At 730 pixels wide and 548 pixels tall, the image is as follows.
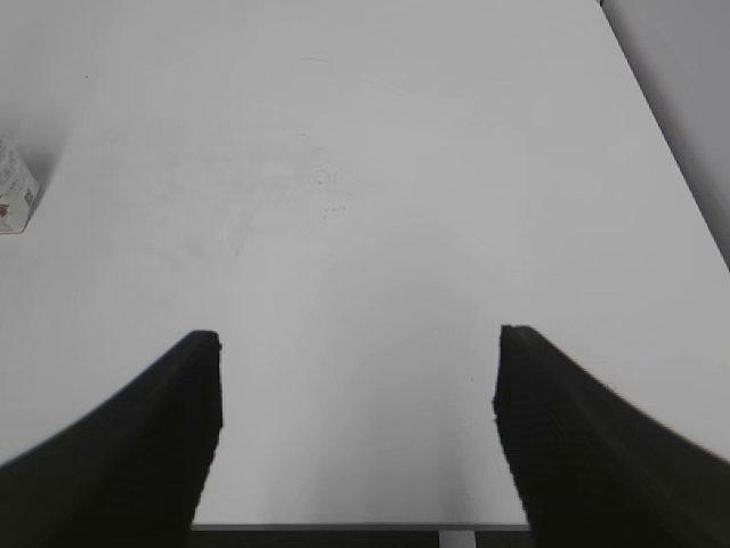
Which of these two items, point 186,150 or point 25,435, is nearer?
point 25,435

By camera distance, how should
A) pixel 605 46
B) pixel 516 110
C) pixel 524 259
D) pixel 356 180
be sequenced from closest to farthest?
pixel 524 259 < pixel 356 180 < pixel 516 110 < pixel 605 46

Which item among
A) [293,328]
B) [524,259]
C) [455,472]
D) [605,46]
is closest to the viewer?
[455,472]

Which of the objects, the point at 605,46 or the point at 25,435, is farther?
the point at 605,46

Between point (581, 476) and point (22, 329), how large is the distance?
0.404 meters

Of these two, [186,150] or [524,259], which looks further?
[186,150]

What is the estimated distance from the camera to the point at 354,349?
15.05 inches

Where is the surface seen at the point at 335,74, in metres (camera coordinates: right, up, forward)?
(-0.032, 0.178, 0.560)

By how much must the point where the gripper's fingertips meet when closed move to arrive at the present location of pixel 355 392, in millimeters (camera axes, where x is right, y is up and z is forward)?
(-7, -65, 244)

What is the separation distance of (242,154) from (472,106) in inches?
8.73

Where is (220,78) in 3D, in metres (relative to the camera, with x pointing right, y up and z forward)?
(-0.144, 0.172, 0.552)

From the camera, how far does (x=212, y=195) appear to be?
18.20 inches

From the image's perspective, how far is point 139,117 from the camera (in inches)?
20.35

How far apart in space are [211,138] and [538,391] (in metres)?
0.456

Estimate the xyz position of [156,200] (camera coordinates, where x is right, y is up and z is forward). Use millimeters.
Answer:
(-171, 43, 457)

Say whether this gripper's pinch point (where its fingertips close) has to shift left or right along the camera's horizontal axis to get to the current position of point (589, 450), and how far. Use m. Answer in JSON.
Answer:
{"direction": "right", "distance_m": 0.032}

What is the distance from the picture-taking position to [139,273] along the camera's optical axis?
1.361 feet

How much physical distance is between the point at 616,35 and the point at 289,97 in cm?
38.8

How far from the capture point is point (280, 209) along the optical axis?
455mm

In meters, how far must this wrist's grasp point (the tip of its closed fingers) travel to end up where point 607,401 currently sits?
0.051

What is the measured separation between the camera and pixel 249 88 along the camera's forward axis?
545 millimetres

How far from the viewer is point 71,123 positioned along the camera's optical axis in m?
0.508

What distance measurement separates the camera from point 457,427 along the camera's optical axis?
35.3cm

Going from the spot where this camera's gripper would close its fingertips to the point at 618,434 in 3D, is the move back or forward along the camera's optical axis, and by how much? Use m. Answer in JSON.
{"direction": "back", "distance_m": 0.043}

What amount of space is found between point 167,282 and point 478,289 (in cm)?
22.9

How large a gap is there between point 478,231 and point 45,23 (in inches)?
20.12

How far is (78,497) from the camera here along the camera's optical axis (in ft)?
0.211
